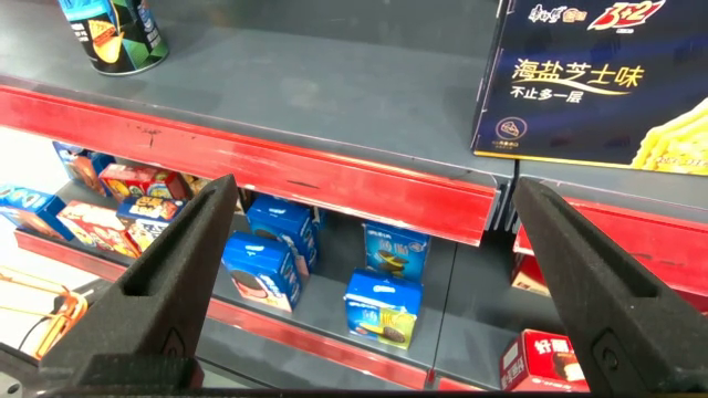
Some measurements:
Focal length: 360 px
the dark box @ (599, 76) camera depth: 0.175 metres.
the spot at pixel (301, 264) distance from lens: 0.581 metres.
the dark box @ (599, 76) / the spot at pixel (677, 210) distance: 0.090 metres.
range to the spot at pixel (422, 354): 0.541 metres.
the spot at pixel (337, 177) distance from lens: 0.249 metres.
